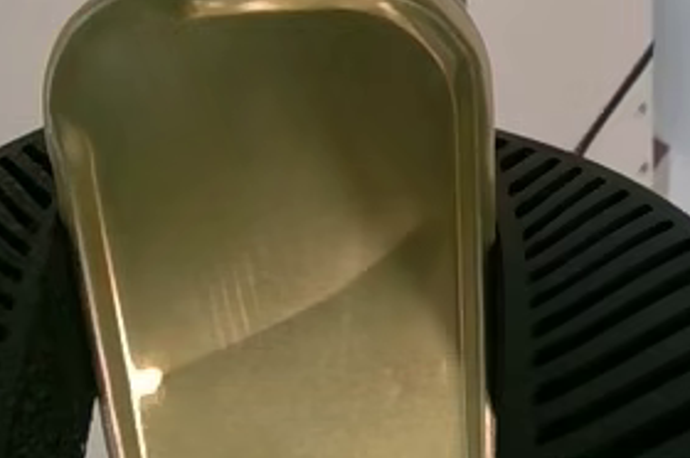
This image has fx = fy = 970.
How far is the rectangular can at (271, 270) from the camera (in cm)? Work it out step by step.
Real size: about 4.6 cm
Opposite edges: (82, 283), (483, 256)
Size in pixels = sqrt((483 - 82)^2 + (283 - 256)^2) = 402 px
Depth = focal length * real size / size in pixels = 970 * 4.6 / 402 = 11.1 cm
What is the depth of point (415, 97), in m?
0.103
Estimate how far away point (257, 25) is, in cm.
10.1
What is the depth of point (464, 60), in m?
0.103
